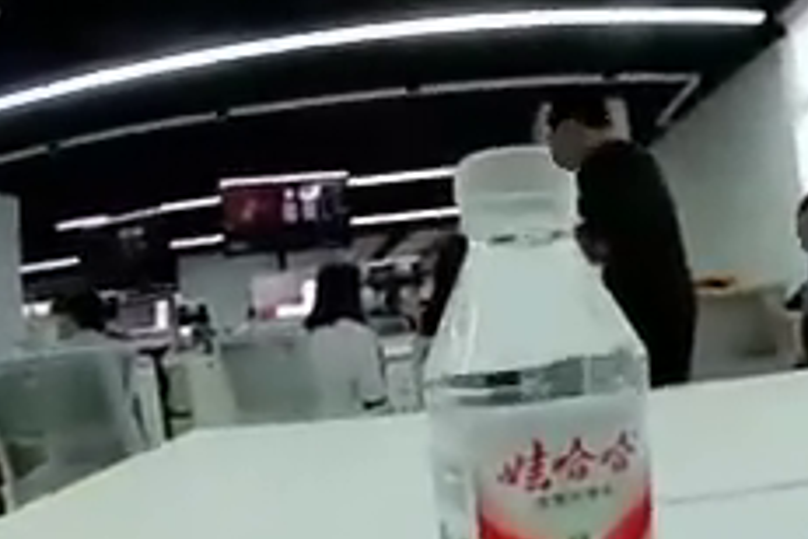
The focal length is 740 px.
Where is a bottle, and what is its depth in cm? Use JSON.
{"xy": [533, 379], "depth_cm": 17.6}
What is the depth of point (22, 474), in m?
1.669
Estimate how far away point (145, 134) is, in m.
5.269
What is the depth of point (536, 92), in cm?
552.1
